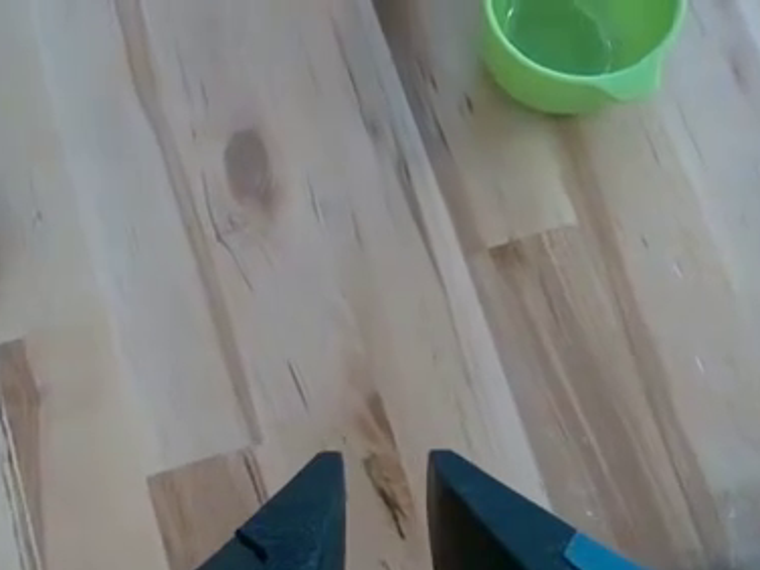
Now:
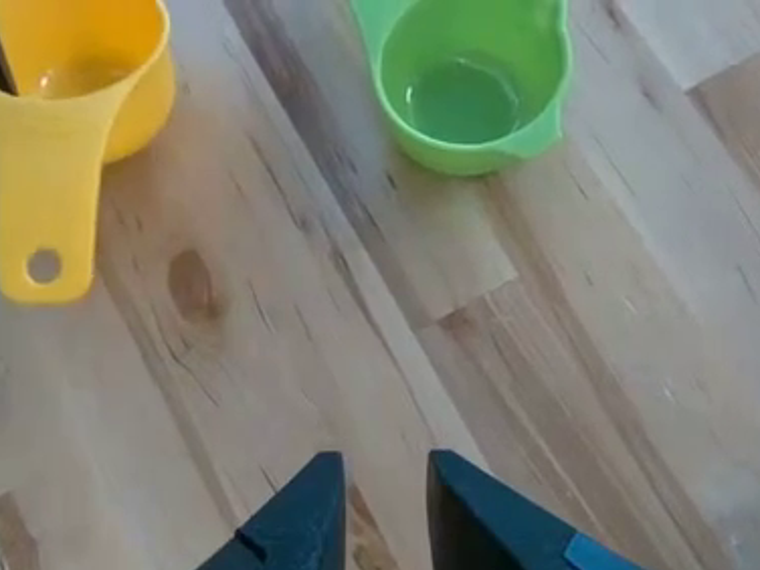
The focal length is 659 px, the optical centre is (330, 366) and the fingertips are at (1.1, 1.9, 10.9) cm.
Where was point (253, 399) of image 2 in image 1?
[291, 292]
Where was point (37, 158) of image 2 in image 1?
out of view
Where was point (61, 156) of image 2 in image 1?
out of view
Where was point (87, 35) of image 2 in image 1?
out of view
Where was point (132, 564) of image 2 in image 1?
[137, 434]
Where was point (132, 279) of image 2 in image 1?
[187, 148]
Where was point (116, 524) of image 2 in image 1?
[127, 391]
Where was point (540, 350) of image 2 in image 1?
[585, 298]
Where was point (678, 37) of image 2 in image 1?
out of view
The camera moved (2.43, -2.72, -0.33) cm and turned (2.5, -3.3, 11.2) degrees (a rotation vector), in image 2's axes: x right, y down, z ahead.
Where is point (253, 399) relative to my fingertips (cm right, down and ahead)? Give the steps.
In image 1: (291, 292)
Lens distortion: small
With the camera's turn undone = (291, 292) rotated by (-2.5, 3.3, -11.2) degrees = (318, 326)
Parallax in y = 326 - 399 = -73 px
Pixels from centre = 326 - 366 = -40 px
Depth = (focal length × move down - pixels from centre × move ahead) / parallax = (659 × (-2.72) - (-40) × (-0.33)) / (-73) = (-1792.48 - 13.2) / (-73) = -1805.68 / (-73) = 24.7 cm
Right of the camera = (x - centre x) × depth / focal length = (253 - 330) × 24.7 / 659 = -2.9 cm
Down from the camera = (y - centre y) × depth / focal length = (399 - 366) × 24.7 / 659 = 1.2 cm
Offset = (right, down, depth) - fingertips = (-2.9, 1.2, 24.7) - (1.1, 1.9, 10.9) = (-4.0, -0.7, 13.8) cm
Between the fingers? no
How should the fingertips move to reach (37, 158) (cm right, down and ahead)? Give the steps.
In image 1: out of view, so can't triangulate
Estimated depth ≈ 21.1 cm
Right of the camera = (x - centre x) × depth / focal length = (37 - 330) × 21.1 / 659 = -9.4 cm
Down from the camera = (y - centre y) × depth / focal length = (158 - 366) × 21.1 / 659 = -6.7 cm
Offset = (right, down, depth) - fingertips = (-9.4, -6.7, 21.1) - (1.1, 1.9, 10.9) = (-10.5, -8.6, 10.2) cm
Between the fingers? no
